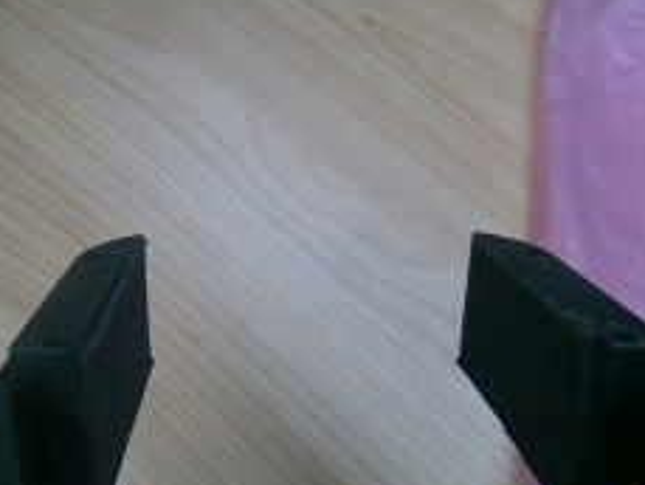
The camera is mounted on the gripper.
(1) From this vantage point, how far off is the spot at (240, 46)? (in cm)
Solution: The depth is 21.5 centimetres.
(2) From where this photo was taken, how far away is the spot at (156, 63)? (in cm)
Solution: Around 20.8 centimetres.
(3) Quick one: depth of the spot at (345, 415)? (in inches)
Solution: It's roughly 6.2 inches from the lens.
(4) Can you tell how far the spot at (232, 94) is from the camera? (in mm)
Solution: Close to 204 millimetres.
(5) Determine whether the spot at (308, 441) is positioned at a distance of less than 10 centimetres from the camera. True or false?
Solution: False
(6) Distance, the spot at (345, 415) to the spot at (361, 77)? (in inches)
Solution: Roughly 4.5 inches in a straight line.
